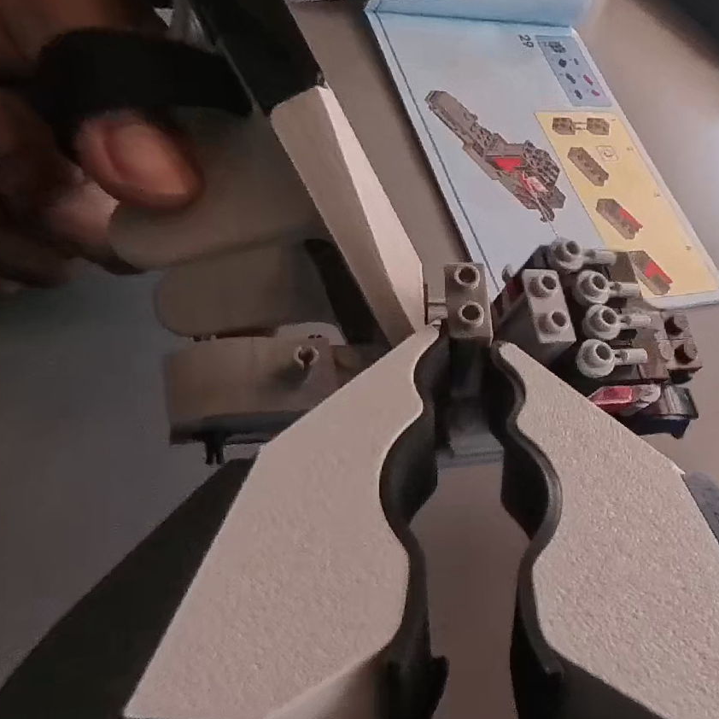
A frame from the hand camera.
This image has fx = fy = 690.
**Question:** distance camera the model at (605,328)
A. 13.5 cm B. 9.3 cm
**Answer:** A.

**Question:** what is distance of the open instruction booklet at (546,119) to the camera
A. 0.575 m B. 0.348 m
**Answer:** B.

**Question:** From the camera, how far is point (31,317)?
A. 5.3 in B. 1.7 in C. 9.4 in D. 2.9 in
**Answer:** C.

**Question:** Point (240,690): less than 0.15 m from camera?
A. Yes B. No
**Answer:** A.

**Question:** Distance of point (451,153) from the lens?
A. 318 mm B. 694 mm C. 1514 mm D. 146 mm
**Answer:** A.

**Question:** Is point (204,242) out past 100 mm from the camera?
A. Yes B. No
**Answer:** A.

